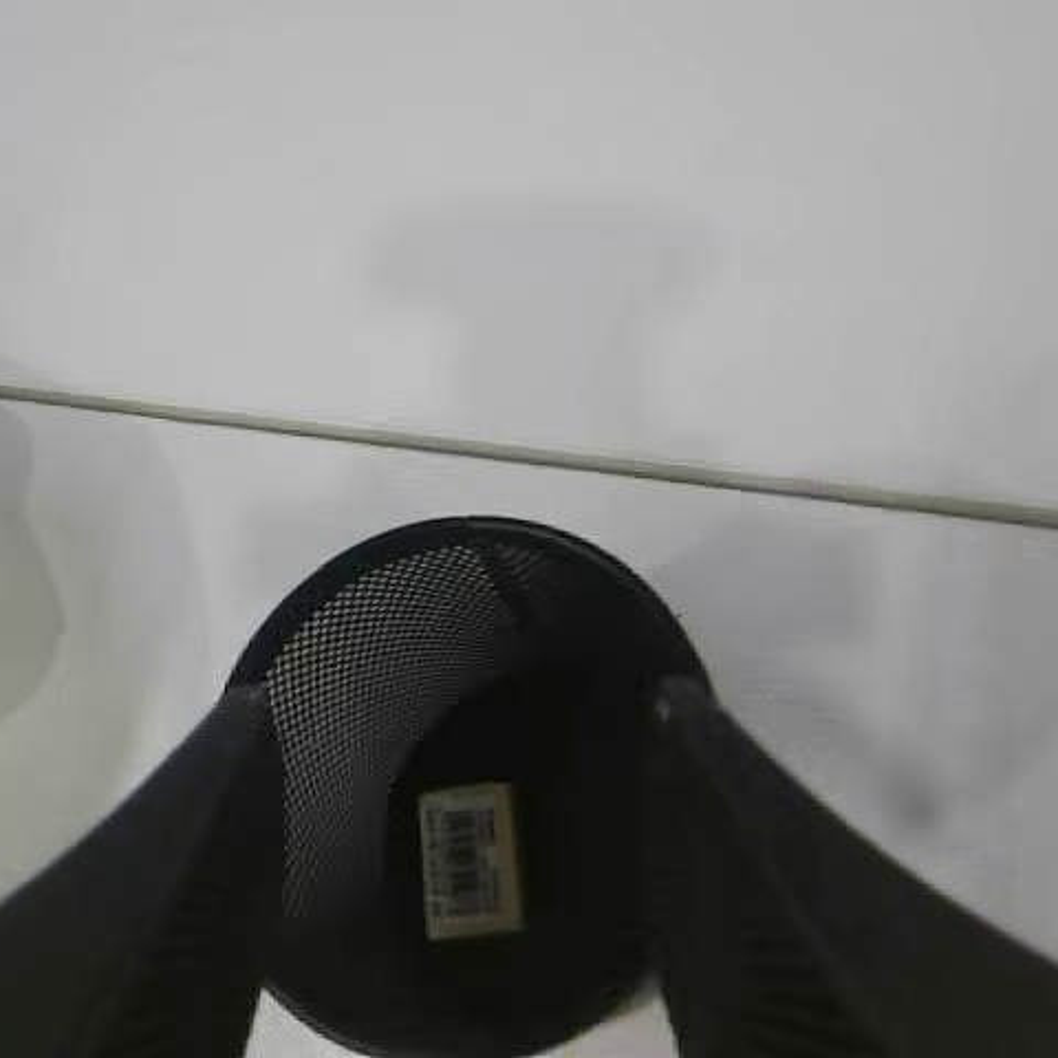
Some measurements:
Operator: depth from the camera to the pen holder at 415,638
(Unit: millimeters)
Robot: 221
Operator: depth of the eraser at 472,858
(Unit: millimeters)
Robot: 249
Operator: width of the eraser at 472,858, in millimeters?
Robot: 22
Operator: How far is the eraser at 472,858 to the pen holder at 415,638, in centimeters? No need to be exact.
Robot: 6
